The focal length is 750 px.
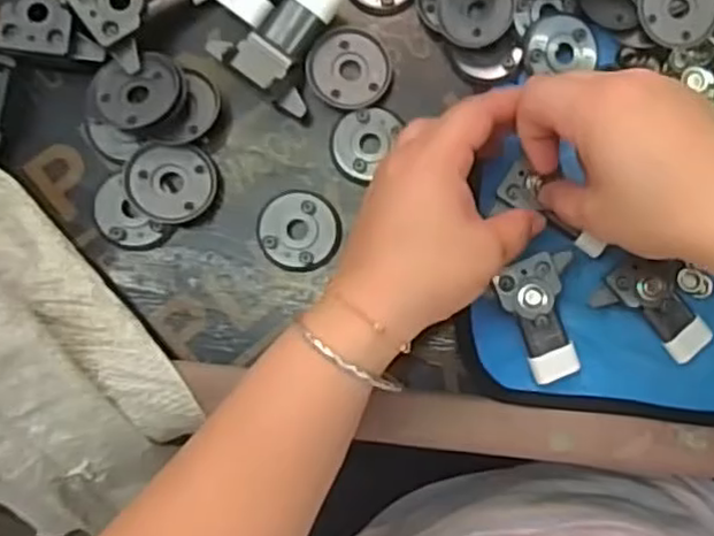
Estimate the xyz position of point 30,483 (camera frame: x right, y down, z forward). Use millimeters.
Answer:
(-156, 110, 423)

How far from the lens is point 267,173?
0.43 metres

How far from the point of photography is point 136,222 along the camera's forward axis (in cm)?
43.0

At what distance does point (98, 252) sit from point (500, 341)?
21.4cm

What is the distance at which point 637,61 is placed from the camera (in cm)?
39.5

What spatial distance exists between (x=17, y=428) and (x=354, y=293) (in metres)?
0.19

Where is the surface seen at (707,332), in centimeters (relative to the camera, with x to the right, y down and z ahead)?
(18.8, 3.4, 37.3)

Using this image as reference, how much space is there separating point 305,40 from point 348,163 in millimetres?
65

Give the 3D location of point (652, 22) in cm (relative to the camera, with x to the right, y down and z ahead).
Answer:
(15.7, -13.1, 38.2)

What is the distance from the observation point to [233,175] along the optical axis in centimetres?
43.0

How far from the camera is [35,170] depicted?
447mm

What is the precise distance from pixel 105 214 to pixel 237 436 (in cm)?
15.9

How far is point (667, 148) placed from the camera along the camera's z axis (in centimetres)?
28.3

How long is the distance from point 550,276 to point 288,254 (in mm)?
138

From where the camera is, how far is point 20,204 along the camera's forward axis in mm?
436

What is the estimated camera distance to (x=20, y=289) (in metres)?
0.41

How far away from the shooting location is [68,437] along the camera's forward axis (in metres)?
0.42

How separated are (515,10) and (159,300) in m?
0.24
